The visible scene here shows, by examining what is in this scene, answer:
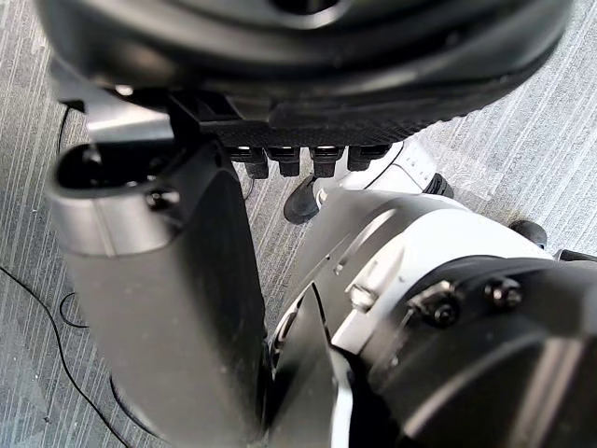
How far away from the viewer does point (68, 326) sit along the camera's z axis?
731 millimetres

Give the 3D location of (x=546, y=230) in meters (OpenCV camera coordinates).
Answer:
(0.482, 0.005, 0.559)

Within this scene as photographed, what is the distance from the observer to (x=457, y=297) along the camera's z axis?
91 millimetres

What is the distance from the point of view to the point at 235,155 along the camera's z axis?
110mm

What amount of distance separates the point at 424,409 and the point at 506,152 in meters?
0.62

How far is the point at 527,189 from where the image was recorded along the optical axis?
551 mm

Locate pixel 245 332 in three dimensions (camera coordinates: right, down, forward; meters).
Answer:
(-0.012, 0.023, 0.061)

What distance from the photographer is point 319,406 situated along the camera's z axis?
3.21 inches

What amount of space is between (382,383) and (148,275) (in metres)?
0.07

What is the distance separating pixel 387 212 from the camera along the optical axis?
0.499 feet

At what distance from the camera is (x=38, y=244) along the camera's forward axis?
70.0 centimetres

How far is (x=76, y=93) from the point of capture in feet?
0.15

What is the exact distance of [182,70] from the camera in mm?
43

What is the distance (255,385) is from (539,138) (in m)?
0.68

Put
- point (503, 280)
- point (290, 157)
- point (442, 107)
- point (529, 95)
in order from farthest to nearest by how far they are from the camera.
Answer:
point (529, 95) → point (290, 157) → point (503, 280) → point (442, 107)

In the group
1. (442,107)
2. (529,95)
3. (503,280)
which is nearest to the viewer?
(442,107)

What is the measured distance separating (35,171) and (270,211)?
57.0 cm

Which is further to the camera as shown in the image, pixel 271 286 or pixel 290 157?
pixel 271 286

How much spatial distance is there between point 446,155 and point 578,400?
0.57m

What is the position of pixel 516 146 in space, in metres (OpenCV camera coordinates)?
(0.407, -0.155, 0.540)

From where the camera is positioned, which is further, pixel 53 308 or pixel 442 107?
pixel 53 308

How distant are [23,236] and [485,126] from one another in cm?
107.4
